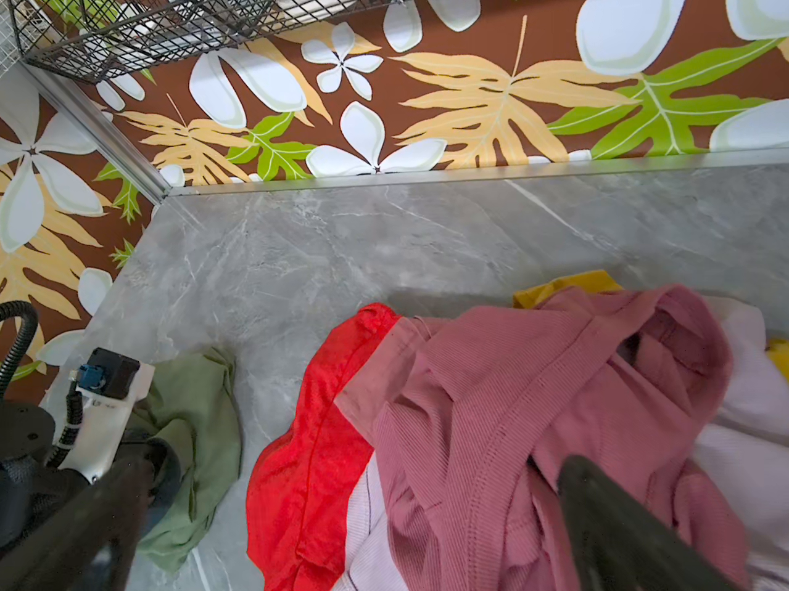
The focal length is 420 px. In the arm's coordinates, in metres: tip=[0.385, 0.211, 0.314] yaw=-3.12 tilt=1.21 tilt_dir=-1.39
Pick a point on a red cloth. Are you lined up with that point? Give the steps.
Red cloth: pixel (309, 467)
Where the gripper would land if lowered straight down: (469, 559)
Error right in the picture ≈ -0.126 m
Error up in the picture ≈ 0.069 m
Picture right, in the arm's axes = (cos(yaw), sin(yaw)) = (cos(-3.12), sin(-3.12)) = (-1.000, -0.022)
Picture up, in the arm's axes = (-sin(yaw), cos(yaw)) = (0.022, -1.000)
Move = error right · picture right + error up · picture up = -0.126 · (-1.000, -0.022) + 0.069 · (0.022, -1.000) = (0.128, -0.066) m
New position = tip + move = (0.385, 0.211) + (0.128, -0.066) = (0.513, 0.145) m
Distance to move = √(0.128² + (-0.066)²) = 0.144 m
Lined up (within 0.02 m)? 0.144 ≥ 0.02, so no
